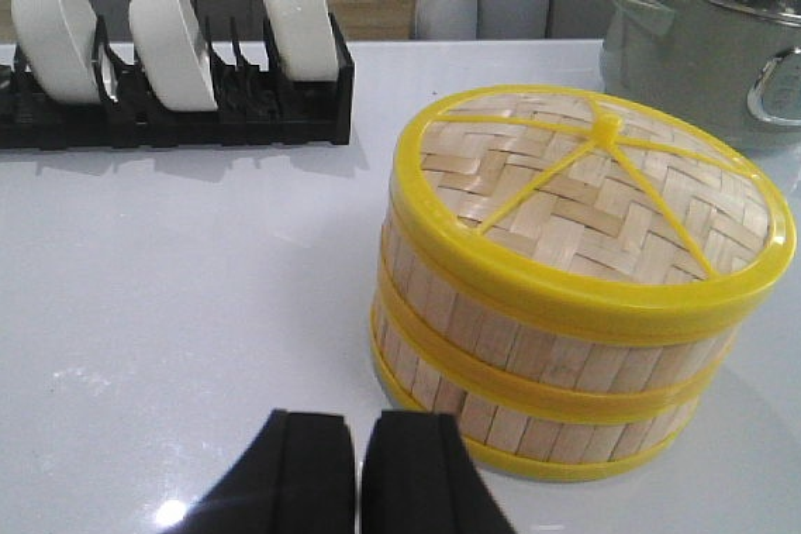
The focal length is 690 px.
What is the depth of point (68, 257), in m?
0.52
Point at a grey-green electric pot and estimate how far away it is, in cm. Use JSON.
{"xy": [722, 64], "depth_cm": 63.6}
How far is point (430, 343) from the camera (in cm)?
38.6
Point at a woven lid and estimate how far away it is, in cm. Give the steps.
Position in the image: (582, 210)
Opposite edges: (397, 155), (779, 275)
Apparent size = √((779 − 397)² + (275 − 155)²) = 400 px
Actual size ≈ 20.2 cm
Distance = focal length × actual size ÷ apparent size = 690 × 20.2 ÷ 400 = 34.8 cm
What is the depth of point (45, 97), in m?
0.62
